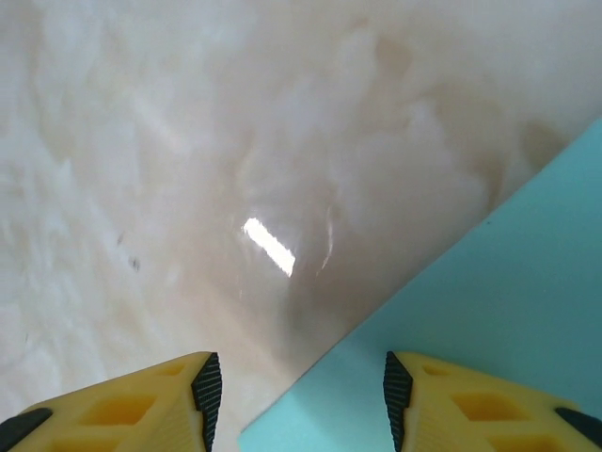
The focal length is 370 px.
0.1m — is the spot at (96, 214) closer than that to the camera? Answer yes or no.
No
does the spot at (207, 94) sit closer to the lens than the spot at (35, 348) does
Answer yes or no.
Yes
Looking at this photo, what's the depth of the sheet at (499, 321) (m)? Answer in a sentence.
It's 0.081m away.
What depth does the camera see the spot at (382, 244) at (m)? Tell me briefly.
Roughly 0.090m from the viewpoint.
